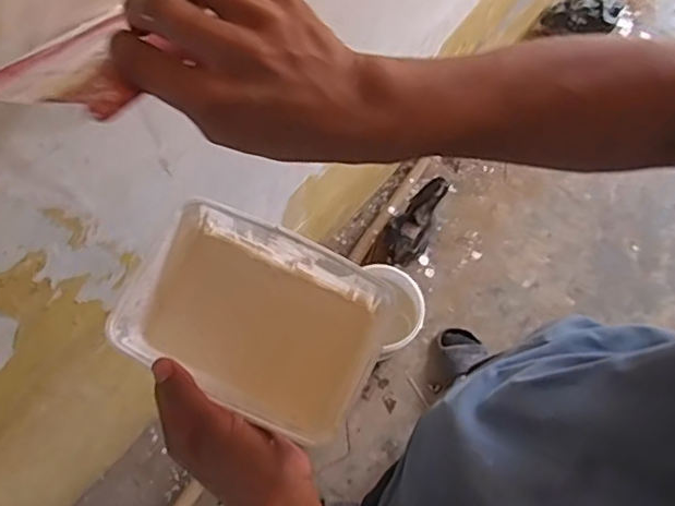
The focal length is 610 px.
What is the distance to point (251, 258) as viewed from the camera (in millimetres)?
447

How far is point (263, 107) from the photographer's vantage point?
0.989ft

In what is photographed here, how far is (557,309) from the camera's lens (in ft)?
4.67

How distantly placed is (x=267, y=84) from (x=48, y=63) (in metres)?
0.14

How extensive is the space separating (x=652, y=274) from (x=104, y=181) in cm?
135.6

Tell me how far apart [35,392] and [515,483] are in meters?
0.57

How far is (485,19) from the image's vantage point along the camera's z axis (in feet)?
3.84

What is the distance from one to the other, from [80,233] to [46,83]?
0.846ft

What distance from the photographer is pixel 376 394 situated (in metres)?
1.36

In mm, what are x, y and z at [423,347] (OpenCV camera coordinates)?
(195, 214, 1386)

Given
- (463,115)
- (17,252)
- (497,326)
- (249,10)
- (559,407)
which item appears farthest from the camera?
(497,326)

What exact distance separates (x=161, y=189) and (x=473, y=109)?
1.213 feet

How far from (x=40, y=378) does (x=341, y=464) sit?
775mm

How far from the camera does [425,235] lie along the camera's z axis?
56.26 inches

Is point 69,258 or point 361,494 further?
point 361,494

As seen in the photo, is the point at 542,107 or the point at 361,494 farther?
the point at 361,494

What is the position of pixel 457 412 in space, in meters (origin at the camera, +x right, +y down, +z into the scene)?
(0.098, 0.131, 0.503)

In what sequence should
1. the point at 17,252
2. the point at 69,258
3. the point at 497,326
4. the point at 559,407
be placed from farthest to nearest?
the point at 497,326 → the point at 69,258 → the point at 17,252 → the point at 559,407

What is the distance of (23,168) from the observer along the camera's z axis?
42.5 centimetres

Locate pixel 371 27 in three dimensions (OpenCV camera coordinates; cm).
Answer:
(5.7, -38.1, 102.8)

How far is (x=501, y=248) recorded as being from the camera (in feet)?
4.77

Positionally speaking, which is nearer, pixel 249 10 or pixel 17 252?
pixel 249 10

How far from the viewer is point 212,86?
0.945 ft
